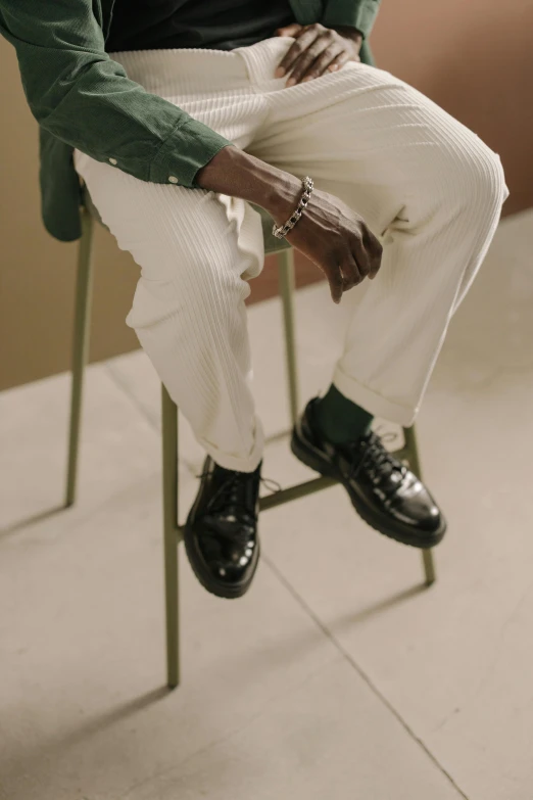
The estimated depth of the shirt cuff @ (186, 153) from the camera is 6.1 ft.
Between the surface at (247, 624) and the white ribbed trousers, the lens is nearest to the white ribbed trousers.
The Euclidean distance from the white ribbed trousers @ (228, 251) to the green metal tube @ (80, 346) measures 2.1 ft.
